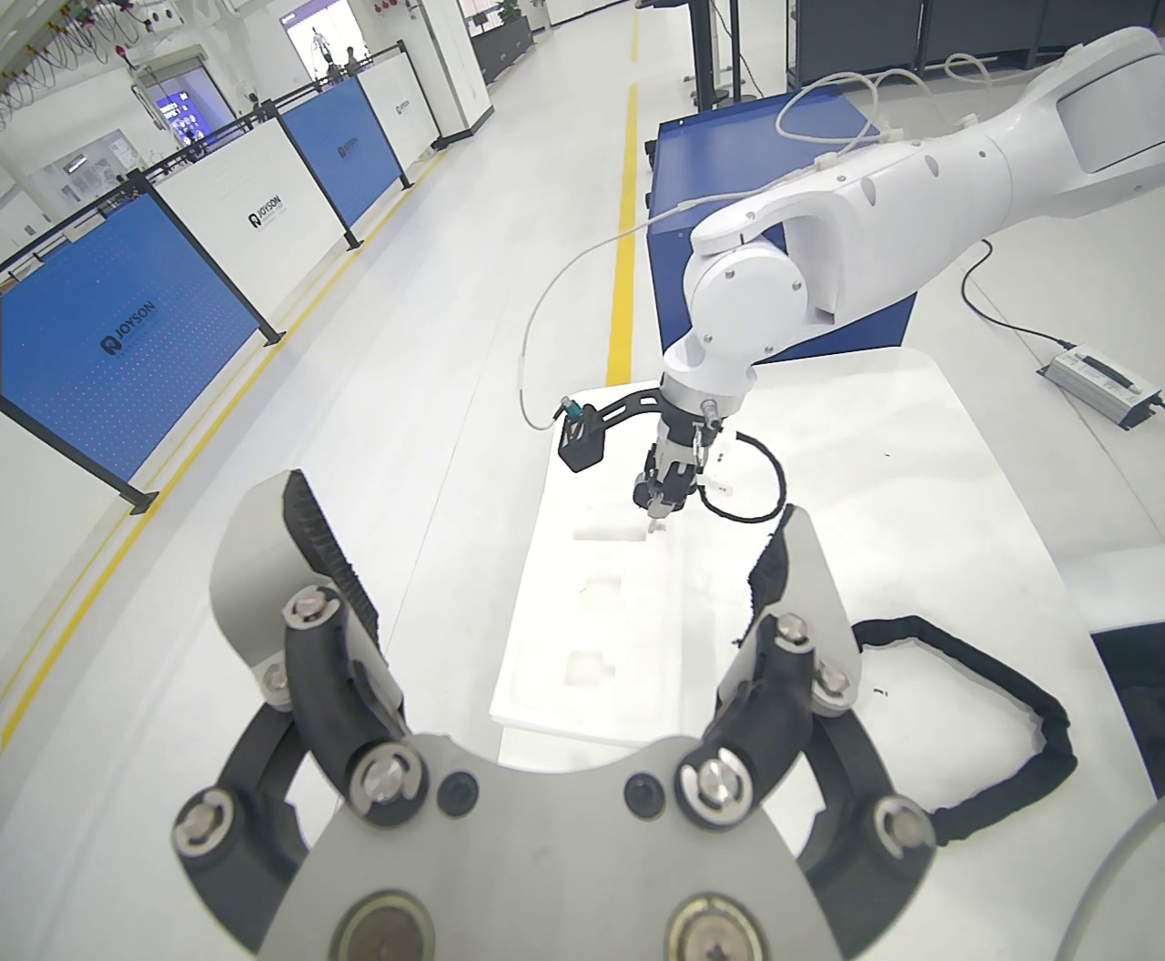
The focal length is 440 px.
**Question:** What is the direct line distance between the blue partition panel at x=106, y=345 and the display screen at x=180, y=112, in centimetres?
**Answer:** 464.1 centimeters

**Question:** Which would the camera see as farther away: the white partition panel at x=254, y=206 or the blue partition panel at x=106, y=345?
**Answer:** the white partition panel

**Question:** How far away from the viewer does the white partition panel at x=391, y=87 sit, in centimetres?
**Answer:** 436.3 centimeters

